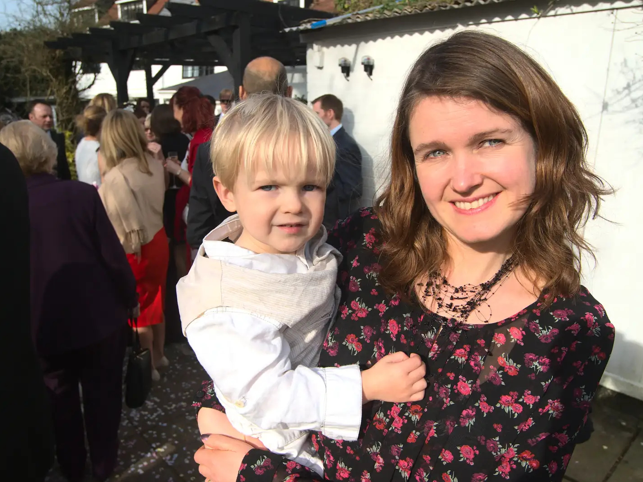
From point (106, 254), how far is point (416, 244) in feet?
7.20

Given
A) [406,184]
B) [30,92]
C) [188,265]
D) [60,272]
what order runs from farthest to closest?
[30,92]
[188,265]
[60,272]
[406,184]

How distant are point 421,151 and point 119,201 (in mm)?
3306

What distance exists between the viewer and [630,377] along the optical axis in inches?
169

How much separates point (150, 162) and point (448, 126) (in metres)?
3.53

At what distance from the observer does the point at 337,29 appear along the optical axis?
697 centimetres

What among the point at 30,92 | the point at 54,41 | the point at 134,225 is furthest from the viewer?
the point at 30,92

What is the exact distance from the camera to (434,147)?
121 cm

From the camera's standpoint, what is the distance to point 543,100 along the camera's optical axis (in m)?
1.16

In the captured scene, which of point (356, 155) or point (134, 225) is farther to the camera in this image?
point (356, 155)

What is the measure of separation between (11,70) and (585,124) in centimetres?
2003

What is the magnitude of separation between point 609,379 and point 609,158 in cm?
201

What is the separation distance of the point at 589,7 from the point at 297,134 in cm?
420

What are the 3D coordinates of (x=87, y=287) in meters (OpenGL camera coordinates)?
(-1.43, -0.29, -2.83)

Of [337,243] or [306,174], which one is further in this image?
[337,243]

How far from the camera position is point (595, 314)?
1.20 m

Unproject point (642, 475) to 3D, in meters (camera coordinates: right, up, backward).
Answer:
(2.33, -1.70, -3.45)

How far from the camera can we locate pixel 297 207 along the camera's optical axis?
4.38 feet

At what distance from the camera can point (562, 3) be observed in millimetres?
4419

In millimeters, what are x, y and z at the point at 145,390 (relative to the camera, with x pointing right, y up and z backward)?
(-1204, -1025, -3171)

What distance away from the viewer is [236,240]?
5.15 ft

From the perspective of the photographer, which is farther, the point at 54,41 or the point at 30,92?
the point at 30,92

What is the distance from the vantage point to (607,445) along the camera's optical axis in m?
3.79
